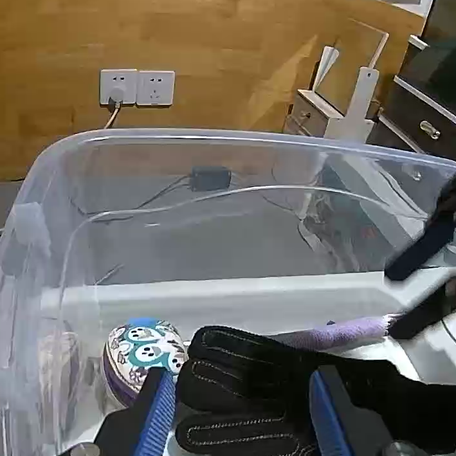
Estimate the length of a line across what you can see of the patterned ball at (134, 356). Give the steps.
Actual span ≈ 6.7 cm
Edges: (104, 377), (177, 329)
Span in the image = √((177 − 104)² + (377 − 329)²) = 87 px
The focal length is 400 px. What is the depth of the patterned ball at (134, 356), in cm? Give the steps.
Depth = focal length × actual span ÷ span in the image = 400 × 6.7 ÷ 87 = 30.8 cm
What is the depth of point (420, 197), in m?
0.33
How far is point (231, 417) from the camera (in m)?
0.28
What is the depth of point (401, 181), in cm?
31.2
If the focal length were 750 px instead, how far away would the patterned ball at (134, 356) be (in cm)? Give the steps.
Depth = focal length × actual span ÷ span in the image = 750 × 6.7 ÷ 87 = 57.8 cm
